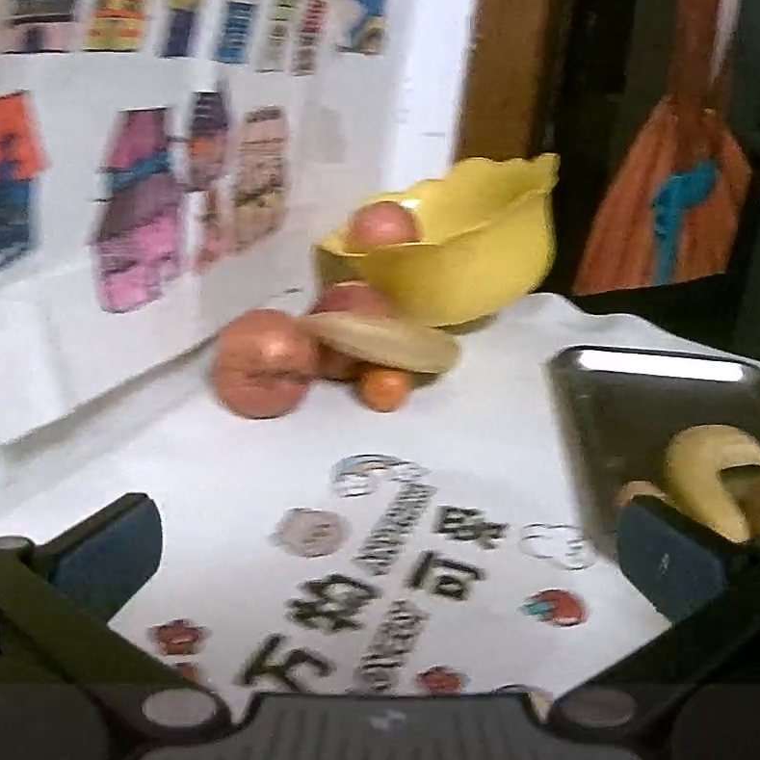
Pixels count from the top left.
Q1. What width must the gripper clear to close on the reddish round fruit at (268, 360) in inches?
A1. Best guess: 2.5 inches.

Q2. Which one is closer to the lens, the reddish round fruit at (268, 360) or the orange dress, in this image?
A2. The reddish round fruit is closer to the camera.

